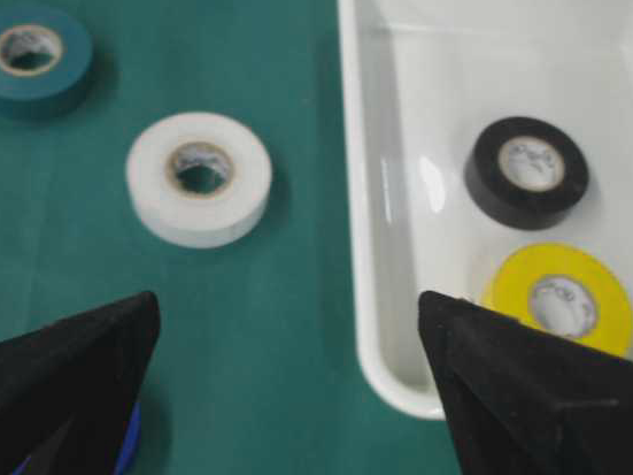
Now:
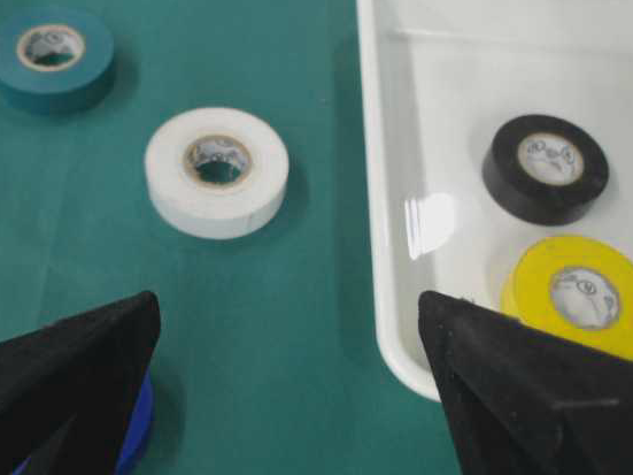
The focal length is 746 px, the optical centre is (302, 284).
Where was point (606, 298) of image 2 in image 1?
[583, 306]
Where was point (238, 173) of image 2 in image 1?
[220, 181]
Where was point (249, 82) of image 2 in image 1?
[231, 83]
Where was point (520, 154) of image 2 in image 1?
[502, 157]
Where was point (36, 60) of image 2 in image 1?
[13, 62]
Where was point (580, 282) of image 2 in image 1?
[559, 290]
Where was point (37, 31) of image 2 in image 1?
[14, 32]
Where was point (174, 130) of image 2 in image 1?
[155, 137]
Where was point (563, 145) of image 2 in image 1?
[544, 148]
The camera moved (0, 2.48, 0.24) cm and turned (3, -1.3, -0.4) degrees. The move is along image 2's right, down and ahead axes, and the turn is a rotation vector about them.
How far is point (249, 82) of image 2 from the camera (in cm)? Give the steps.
In image 1: (231, 83)
Lens distortion: small
Without the rotation = (231, 83) rotated by (-3, 1.3, 0.4) degrees = (250, 124)
Parallax in y = 124 - 82 = 42 px
Pixels from centre = 124 - 284 = -160 px
Depth = (focal length × move down - pixels from centre × move ahead) / parallax = (746 × 2.48 - (-160) × 0.24) / 42 = (1850.08 - (-38.4)) / 42 = 1888.48 / 42 = 45.0 cm
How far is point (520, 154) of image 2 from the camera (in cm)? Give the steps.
In image 1: (502, 157)
Lens distortion: small
Without the rotation = (502, 157) rotated by (-3, 1.3, 0.4) degrees = (519, 198)
Parallax in y = 198 - 154 = 44 px
Pixels from centre = 198 - 284 = -86 px
Depth = (focal length × move down - pixels from centre × move ahead) / parallax = (746 × 2.48 - (-86) × 0.24) / 44 = (1850.08 - (-20.64)) / 44 = 1870.72 / 44 = 42.5 cm
